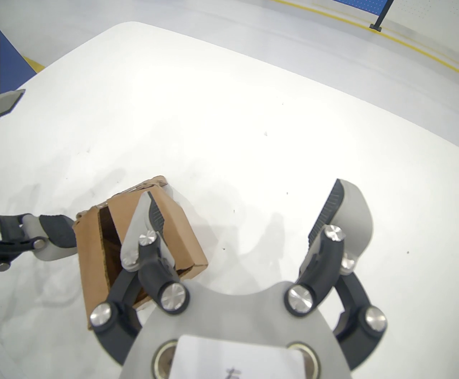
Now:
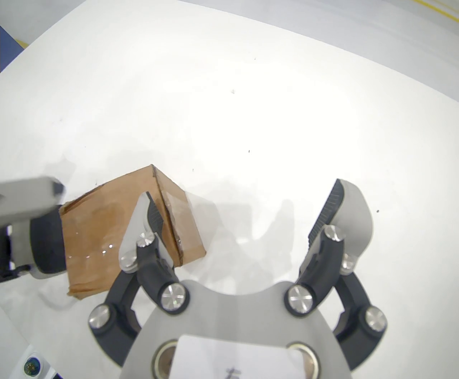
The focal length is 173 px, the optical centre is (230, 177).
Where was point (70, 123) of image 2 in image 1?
[99, 156]
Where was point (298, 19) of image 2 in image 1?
[293, 57]
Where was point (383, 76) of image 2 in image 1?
[395, 124]
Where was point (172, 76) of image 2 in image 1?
[206, 115]
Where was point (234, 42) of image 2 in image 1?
[261, 87]
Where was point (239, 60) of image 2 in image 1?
[268, 104]
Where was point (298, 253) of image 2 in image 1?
hidden
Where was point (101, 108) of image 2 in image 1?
[134, 143]
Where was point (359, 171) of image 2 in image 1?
[388, 214]
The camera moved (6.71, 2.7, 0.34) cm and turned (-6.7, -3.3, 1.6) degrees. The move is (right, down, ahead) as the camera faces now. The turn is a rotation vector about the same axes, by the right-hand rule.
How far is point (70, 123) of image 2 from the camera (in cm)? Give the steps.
Same point in image 1: (99, 156)
Lens distortion: too large to triangulate
Estimated depth ≈ 25.1 cm
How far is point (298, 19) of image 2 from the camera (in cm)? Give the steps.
Same point in image 1: (293, 57)
Lens distortion: too large to triangulate
Estimated depth ≈ 143.0 cm
